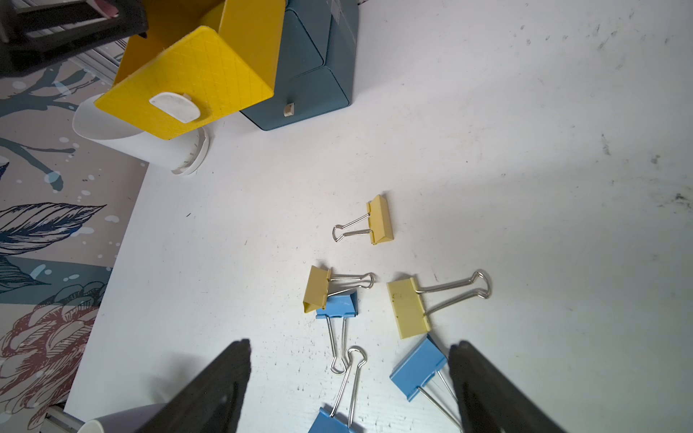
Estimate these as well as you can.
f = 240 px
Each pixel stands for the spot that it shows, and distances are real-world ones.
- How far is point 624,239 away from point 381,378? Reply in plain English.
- The segment joining point 624,239 and point 381,378 has a length of 24.3 centimetres.
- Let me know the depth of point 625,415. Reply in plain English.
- From where the picture was taken, point 625,415 is about 17.2 centimetres away.
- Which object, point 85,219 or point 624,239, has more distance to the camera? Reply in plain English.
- From the camera's viewpoint, the farther of point 85,219 and point 624,239 is point 85,219.
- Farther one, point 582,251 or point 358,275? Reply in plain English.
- Comparing point 582,251 with point 358,275, the object at greater depth is point 358,275.
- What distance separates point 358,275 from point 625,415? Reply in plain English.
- The distance separating point 358,275 and point 625,415 is roughly 23.0 centimetres.
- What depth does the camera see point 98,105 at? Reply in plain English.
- Point 98,105 lies at roughly 24.4 centimetres from the camera.
